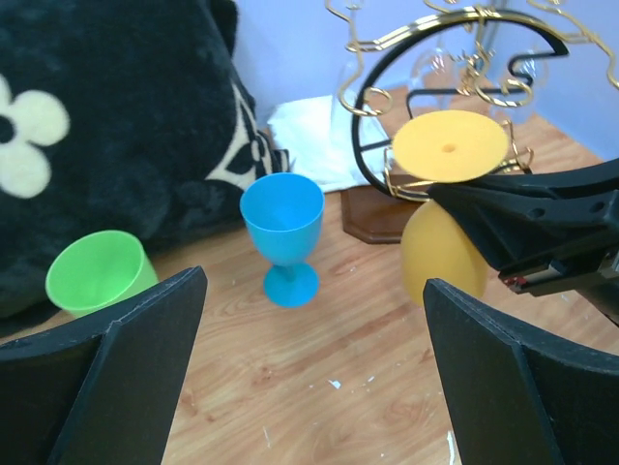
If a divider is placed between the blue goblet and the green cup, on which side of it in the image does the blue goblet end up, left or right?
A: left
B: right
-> B
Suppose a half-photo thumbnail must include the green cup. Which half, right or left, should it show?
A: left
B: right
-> A
